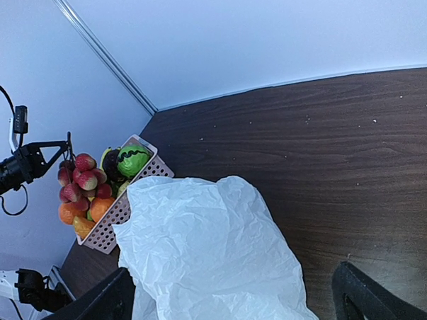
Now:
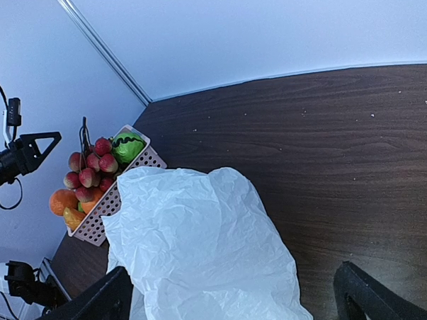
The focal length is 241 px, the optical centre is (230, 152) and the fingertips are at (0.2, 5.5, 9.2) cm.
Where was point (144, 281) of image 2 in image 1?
[156, 286]
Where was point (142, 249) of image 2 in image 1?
[154, 256]
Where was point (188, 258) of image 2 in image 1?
[198, 263]
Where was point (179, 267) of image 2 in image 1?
[189, 272]
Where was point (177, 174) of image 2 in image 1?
[186, 183]
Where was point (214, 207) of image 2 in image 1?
[223, 214]
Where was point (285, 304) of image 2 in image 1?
[291, 307]
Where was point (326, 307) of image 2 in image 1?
[331, 309]
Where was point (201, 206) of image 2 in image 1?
[210, 214]
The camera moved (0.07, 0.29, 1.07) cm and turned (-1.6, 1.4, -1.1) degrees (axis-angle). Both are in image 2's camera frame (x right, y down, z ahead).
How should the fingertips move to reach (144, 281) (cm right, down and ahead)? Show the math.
In image 1: (156, 286)
Lens distortion: too large to triangulate
Depth by eye ~ 17.4 cm
Right of the camera ~ -7.2 cm
Down from the camera ~ 10.8 cm
From the fingertips = (right, down, depth) - fingertips = (-7.2, 10.8, 17.4) - (0.2, 5.5, 9.2) = (-7.4, 5.3, 8.2) cm
Between the fingers? no
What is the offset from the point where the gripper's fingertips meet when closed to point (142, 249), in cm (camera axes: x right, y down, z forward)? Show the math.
In image 1: (154, 256)
Lens distortion: too large to triangulate
Depth by eye ~ 19.4 cm
Right of the camera ~ -7.8 cm
Down from the camera ~ 8.7 cm
From the fingertips = (right, down, depth) - fingertips = (-7.8, 8.7, 19.4) - (0.2, 5.5, 9.2) = (-8.0, 3.2, 10.2) cm
Between the fingers? no
